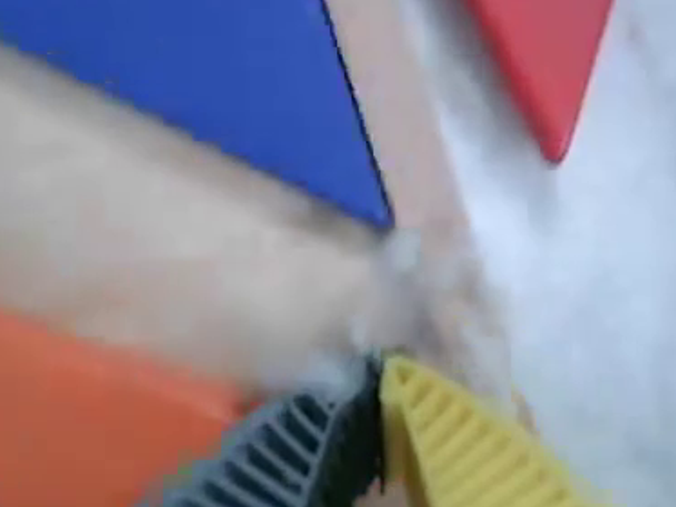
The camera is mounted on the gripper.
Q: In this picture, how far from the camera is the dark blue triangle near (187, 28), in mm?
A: 110
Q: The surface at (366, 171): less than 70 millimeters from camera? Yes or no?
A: No
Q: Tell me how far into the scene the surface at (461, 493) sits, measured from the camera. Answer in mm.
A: 96
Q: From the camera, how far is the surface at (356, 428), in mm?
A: 115
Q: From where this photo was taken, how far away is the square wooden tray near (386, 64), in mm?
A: 113
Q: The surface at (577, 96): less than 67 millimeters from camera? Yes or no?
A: No
